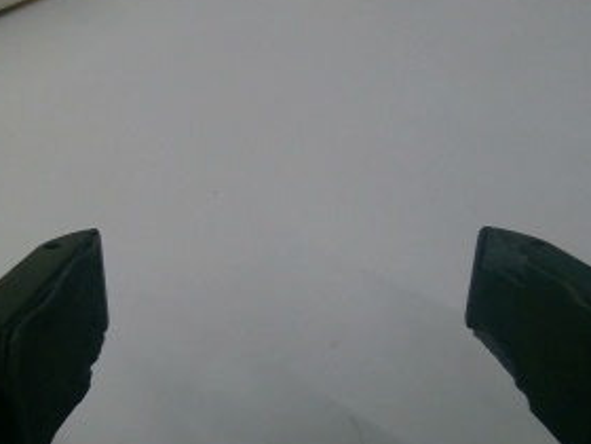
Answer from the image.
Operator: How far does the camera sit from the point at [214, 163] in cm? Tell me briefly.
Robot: The point at [214, 163] sits about 20.4 centimetres away.
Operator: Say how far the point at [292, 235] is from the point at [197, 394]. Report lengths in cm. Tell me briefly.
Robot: 6.8 centimetres
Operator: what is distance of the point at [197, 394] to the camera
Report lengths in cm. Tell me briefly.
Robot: 13.1 centimetres or so.
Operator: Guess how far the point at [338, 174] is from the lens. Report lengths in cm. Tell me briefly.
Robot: 19.9 centimetres, roughly.
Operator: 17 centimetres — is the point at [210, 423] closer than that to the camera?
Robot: yes
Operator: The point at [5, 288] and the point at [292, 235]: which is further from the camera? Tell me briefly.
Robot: Farther: the point at [292, 235]
